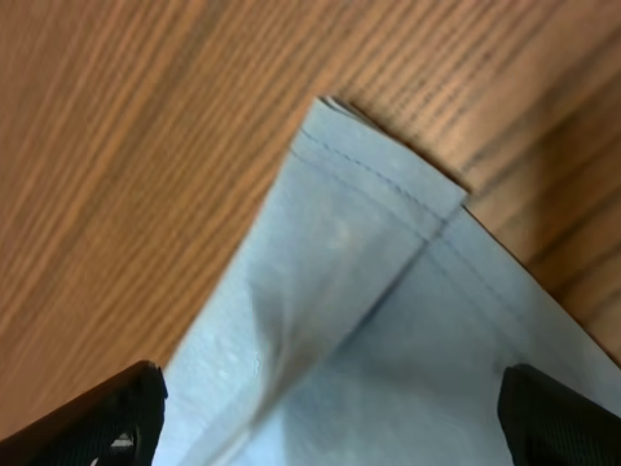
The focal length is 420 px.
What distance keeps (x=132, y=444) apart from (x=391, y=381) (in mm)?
68

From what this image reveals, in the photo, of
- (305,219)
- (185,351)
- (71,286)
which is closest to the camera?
(305,219)

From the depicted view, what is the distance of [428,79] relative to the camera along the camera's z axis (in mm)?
102

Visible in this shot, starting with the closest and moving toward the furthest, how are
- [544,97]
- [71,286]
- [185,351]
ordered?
[544,97], [185,351], [71,286]

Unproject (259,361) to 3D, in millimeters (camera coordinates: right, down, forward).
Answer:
(-16, 41, 136)

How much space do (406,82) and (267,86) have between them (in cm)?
4.1

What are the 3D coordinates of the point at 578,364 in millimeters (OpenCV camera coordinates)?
(64, 31, 97)

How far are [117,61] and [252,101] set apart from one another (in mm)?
56

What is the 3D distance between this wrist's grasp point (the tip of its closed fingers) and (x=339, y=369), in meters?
0.031

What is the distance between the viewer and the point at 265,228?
123mm

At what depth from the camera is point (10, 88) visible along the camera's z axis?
17.2cm

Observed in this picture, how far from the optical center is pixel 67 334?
0.182 metres

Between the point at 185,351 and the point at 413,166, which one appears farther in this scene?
the point at 185,351

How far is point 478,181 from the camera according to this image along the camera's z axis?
0.333 ft

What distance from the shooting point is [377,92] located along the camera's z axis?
0.109 meters

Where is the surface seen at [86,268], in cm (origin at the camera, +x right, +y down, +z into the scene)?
(-8.9, 1.4, 17.0)

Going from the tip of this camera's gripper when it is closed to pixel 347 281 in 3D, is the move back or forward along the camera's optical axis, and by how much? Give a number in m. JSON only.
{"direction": "forward", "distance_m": 0.023}

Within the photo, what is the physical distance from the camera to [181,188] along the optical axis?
14.2cm

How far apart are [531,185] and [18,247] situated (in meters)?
0.201

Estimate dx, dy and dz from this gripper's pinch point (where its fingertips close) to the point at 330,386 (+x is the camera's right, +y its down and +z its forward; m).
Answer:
(0.002, 0.012, 0.033)

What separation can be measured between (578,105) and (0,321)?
0.800ft

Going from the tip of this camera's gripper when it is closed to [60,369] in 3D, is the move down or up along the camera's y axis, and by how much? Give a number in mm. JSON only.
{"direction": "down", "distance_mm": 26}

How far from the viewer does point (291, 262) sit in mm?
122

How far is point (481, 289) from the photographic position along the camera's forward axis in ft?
0.340

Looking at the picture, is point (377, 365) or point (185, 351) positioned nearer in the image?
point (377, 365)

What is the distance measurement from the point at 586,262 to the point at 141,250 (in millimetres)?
139
